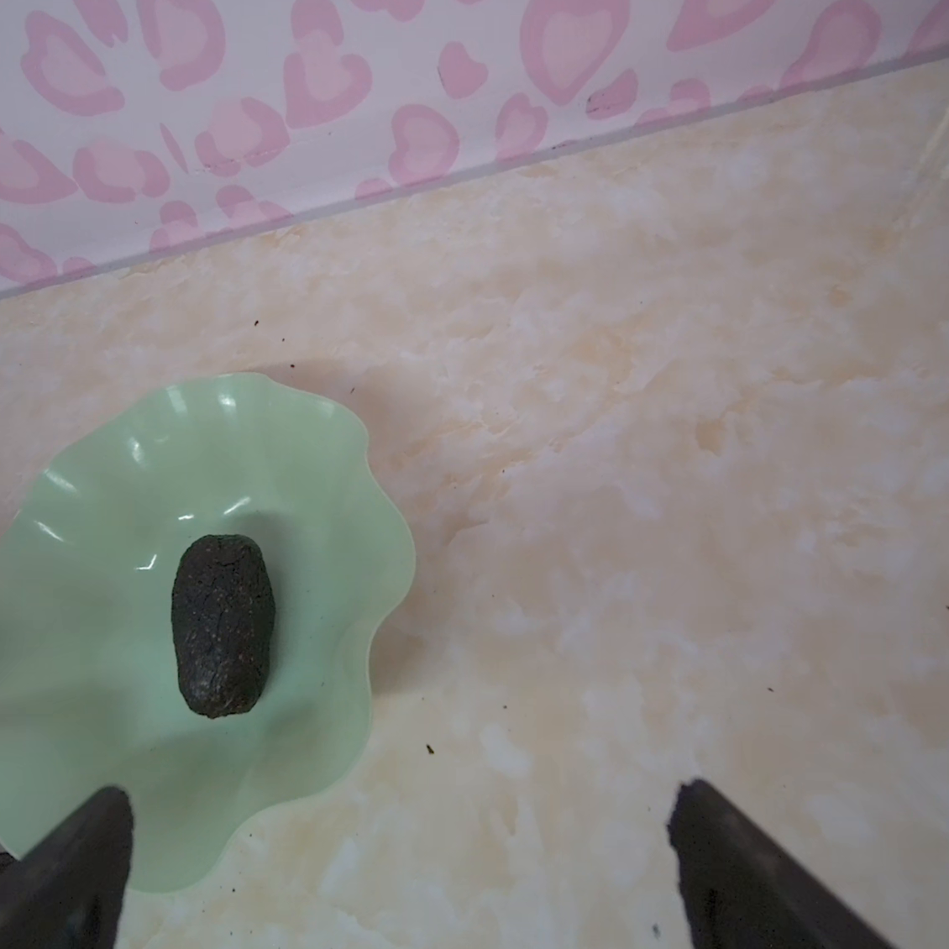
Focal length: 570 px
If the pale green fruit bowl near <231, 455> stays put, must the gripper move to the right to align with it? Write 1 for yes and 0 for no. 0
Determine whether the gripper fingers lie to the left or right of the dark avocado near <220, 584> in image coordinates. right
